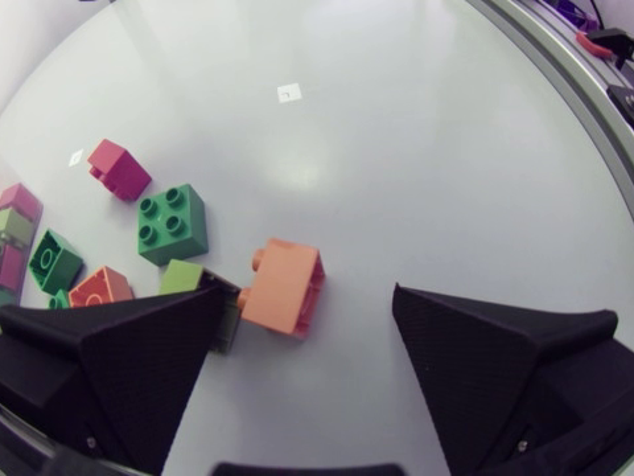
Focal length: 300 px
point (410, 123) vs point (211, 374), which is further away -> Point (410, 123).
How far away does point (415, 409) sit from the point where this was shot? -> 106 mm.
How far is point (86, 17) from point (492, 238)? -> 1199 mm.
